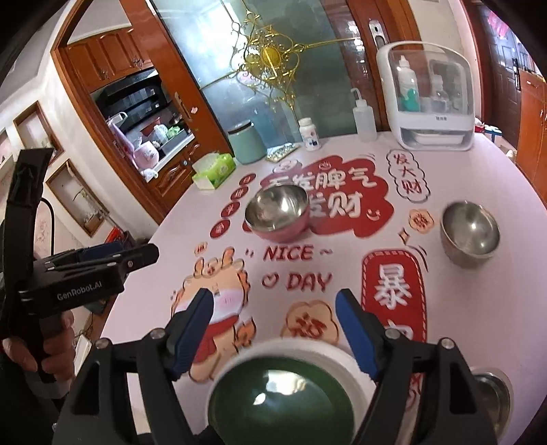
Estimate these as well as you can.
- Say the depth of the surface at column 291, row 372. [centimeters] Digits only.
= 19.6
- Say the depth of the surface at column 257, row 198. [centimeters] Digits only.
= 40.3
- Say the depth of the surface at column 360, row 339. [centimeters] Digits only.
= 8.1
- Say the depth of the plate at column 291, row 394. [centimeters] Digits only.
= 18.8
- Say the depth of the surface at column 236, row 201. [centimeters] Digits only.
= 55.7
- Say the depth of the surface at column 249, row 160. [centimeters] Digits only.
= 68.8
